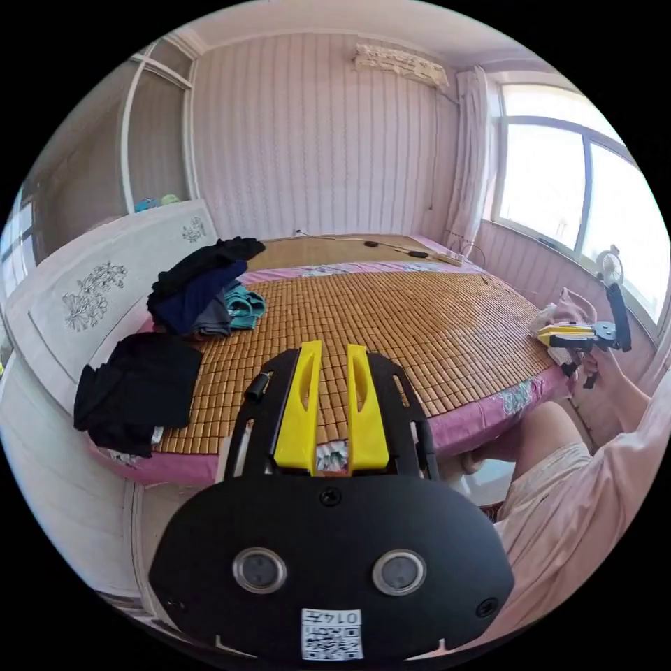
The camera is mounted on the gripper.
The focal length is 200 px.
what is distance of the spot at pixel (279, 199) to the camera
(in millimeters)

1512 millimeters

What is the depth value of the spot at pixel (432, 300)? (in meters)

0.820 meters

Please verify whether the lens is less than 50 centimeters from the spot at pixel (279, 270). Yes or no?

no

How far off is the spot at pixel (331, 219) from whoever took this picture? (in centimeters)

172.3 centimeters

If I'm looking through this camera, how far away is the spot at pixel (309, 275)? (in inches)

40.1 inches

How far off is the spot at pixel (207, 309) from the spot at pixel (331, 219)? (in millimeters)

1645 millimeters

